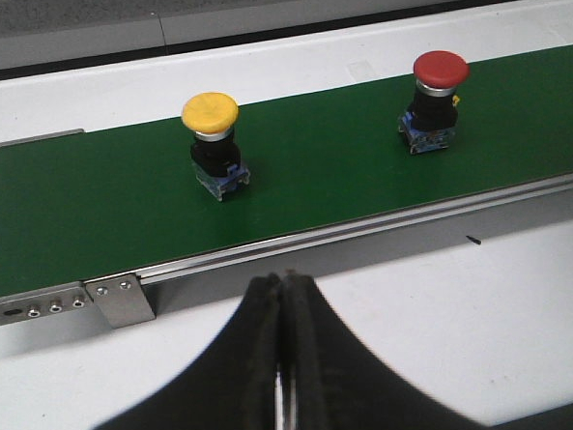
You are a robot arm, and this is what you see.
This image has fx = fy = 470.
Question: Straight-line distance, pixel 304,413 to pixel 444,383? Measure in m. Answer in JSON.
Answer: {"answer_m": 0.310}

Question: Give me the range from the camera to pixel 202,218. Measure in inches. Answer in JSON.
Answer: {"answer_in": 13.7}

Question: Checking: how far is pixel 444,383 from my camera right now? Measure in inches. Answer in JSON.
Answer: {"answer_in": 13.6}

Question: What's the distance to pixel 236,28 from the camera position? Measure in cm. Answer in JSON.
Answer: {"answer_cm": 58.9}

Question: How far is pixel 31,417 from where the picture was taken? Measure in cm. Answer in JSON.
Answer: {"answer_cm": 33.5}

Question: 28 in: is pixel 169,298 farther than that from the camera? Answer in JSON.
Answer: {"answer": false}

